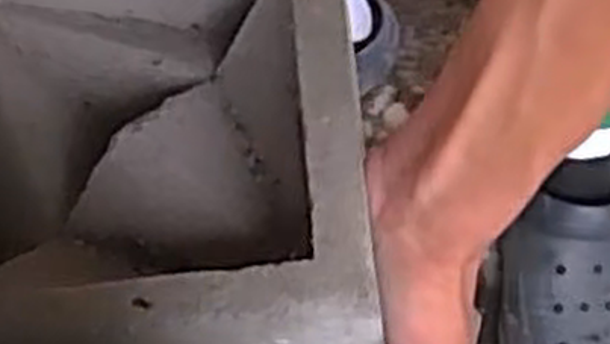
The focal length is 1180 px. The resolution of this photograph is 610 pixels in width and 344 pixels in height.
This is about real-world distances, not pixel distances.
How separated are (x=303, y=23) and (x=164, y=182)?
0.297ft

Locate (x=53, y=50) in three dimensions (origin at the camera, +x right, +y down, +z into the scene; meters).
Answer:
(-0.118, -0.057, 0.545)

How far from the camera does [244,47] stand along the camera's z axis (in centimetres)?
53.9

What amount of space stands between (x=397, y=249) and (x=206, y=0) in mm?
178

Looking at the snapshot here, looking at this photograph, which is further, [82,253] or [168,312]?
[82,253]

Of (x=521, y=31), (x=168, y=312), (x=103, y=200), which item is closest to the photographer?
(x=521, y=31)

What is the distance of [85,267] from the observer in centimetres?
50.6

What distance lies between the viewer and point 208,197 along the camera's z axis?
1.660ft

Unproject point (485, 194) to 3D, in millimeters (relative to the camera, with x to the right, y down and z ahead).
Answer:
(65, 8, 434)

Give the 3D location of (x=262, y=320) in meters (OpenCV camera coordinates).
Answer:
(-0.016, 0.056, 0.450)

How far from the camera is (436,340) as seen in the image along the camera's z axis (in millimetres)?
457

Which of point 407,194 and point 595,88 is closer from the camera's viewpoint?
point 595,88

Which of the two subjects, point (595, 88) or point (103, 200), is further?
point (103, 200)

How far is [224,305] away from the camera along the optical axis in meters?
0.449

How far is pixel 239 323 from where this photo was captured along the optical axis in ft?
1.483

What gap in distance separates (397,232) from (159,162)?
0.112 m

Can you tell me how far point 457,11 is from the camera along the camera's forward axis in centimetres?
103.5

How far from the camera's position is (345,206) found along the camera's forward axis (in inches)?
18.27

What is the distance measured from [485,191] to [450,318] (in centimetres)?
5.6

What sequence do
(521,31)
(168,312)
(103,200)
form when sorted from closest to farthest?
(521,31) < (168,312) < (103,200)

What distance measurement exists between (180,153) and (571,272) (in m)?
0.430

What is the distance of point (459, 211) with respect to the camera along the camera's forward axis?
0.442m

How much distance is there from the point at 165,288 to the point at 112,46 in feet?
0.460
